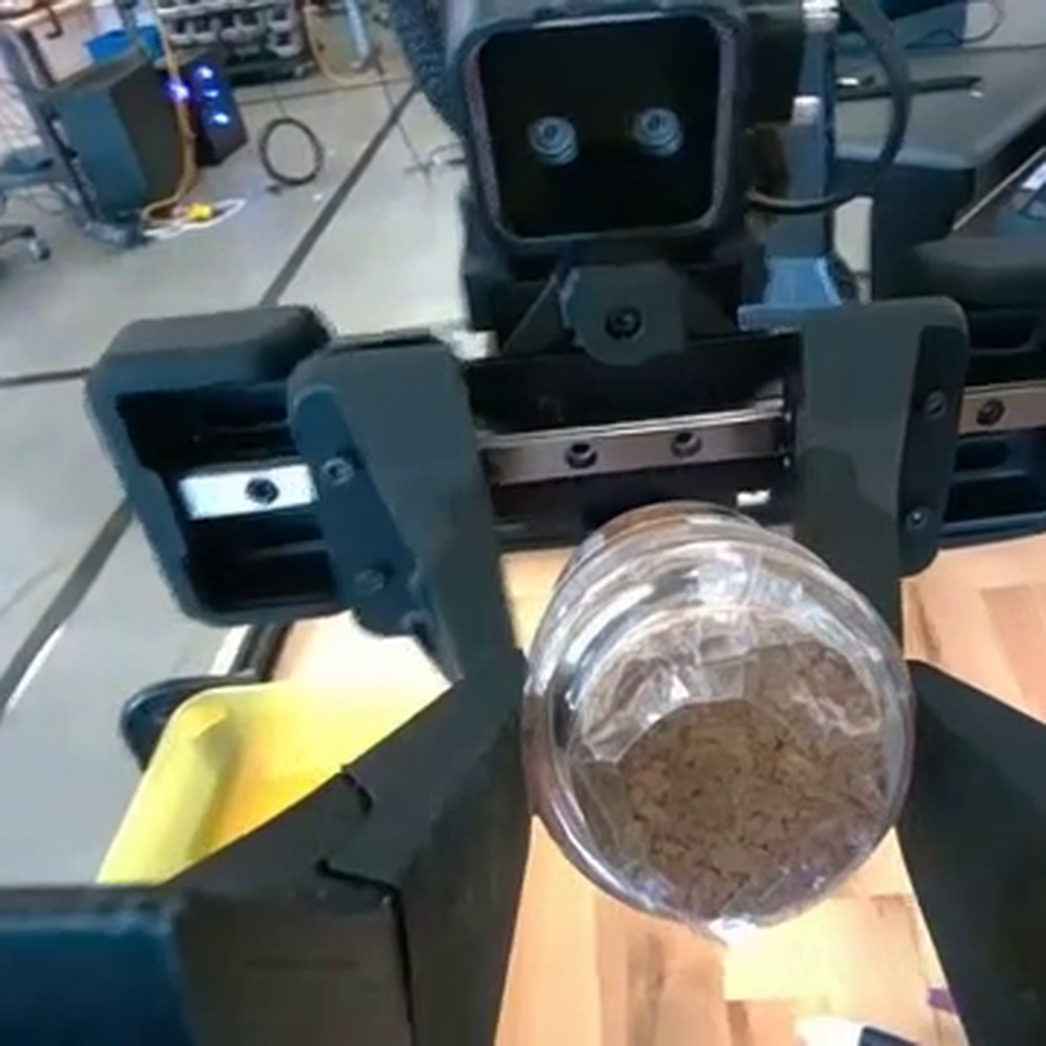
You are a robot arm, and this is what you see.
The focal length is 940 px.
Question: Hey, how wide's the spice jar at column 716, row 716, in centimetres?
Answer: 3.8 centimetres.

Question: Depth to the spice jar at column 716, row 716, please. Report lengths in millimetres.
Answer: 83 millimetres.

